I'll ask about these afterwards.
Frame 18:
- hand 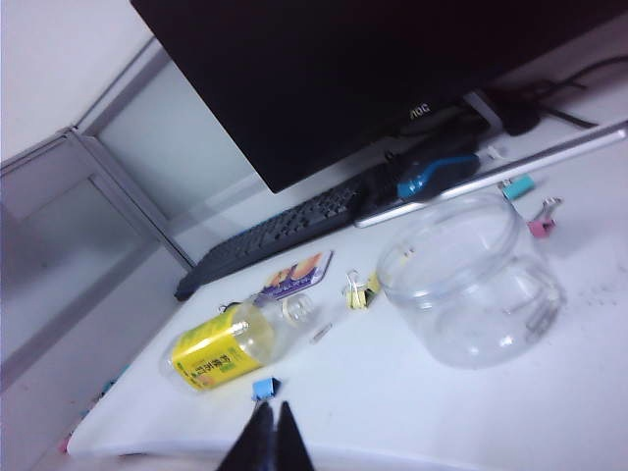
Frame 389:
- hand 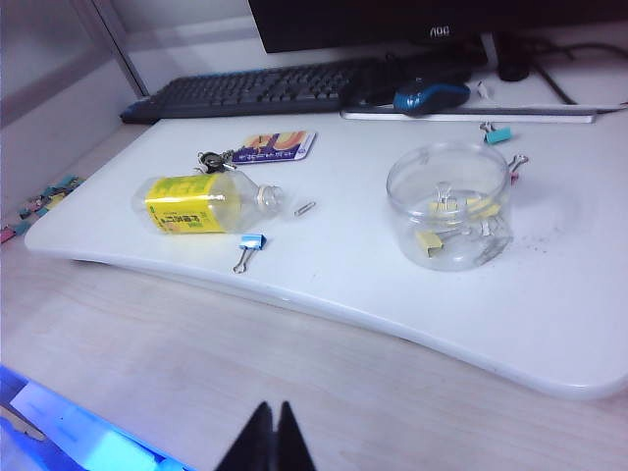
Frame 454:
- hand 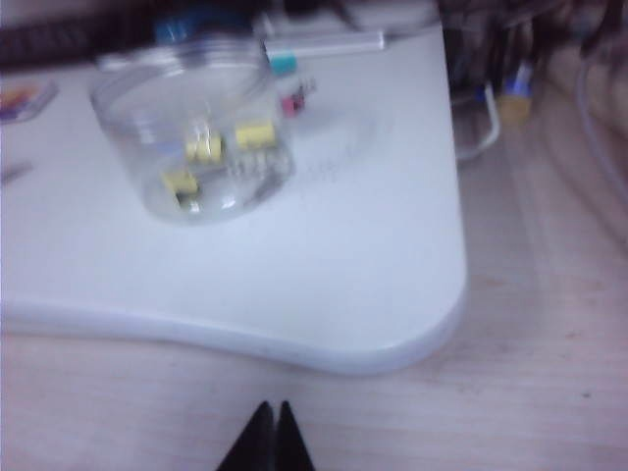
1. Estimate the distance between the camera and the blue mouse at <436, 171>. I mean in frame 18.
48.6 centimetres.
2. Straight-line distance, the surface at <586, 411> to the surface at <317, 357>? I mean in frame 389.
21.9 centimetres.
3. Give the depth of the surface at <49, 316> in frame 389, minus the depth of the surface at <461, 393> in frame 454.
36.1 centimetres.
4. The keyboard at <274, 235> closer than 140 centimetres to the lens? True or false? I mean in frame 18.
True.
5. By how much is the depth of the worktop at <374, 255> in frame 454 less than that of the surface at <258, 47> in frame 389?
58.5 centimetres.
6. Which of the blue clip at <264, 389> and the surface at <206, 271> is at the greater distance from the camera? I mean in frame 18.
The surface at <206, 271>.
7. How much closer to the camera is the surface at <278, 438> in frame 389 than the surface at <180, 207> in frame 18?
90.0 centimetres.
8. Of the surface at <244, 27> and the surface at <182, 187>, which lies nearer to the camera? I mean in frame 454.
The surface at <182, 187>.
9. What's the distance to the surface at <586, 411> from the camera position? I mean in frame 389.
32.3 centimetres.
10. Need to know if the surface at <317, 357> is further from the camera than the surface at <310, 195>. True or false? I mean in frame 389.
False.
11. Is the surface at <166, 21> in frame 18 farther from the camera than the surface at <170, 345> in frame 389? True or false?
True.
